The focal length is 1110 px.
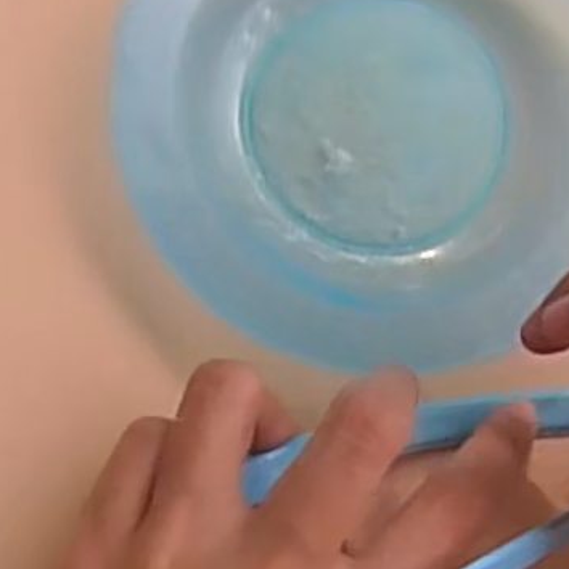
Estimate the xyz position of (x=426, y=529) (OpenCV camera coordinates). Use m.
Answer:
(0.030, 0.052, 0.231)

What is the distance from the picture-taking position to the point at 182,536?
0.221m

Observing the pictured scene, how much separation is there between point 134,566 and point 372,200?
0.367ft

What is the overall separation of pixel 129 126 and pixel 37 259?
4.1 cm

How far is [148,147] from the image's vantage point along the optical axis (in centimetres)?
26.3

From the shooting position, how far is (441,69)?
28.3cm

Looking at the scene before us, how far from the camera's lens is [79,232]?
275mm

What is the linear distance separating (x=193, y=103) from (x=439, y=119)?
6.2 cm

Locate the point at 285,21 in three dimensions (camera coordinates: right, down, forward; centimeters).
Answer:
(0.0, -6.5, 28.3)

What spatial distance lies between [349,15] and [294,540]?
5.42 inches

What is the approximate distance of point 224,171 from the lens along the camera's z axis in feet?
0.897

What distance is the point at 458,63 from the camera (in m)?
0.283

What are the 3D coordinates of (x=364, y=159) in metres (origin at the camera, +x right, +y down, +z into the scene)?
(0.020, -0.031, 0.283)

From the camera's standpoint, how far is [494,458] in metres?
0.248

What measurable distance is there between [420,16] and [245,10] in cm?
4.4

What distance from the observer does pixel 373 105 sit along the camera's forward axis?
11.18 inches

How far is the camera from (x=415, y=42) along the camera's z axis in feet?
0.932
